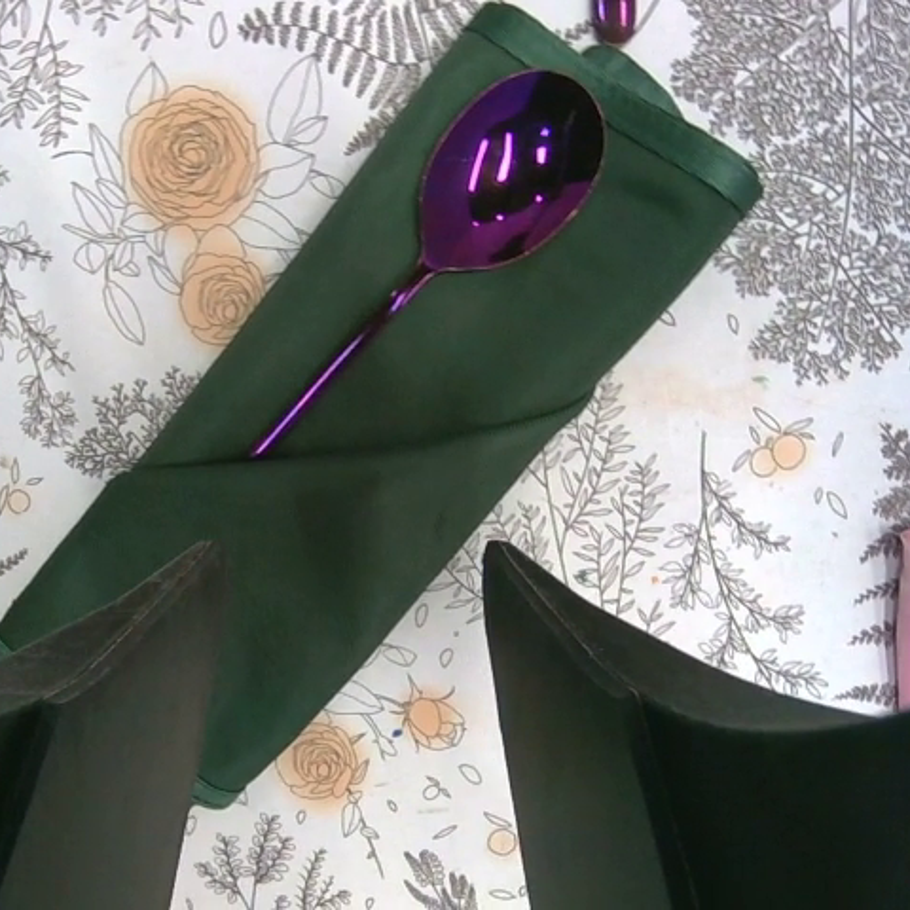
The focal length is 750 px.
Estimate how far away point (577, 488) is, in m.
0.221
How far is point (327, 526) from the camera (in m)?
0.203
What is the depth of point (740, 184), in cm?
17.8
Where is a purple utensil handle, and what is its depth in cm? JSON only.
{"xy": [423, 273], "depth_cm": 19.7}
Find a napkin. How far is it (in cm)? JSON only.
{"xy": [334, 529], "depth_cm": 20.3}
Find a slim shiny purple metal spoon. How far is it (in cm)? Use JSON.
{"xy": [512, 171], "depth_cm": 18.4}
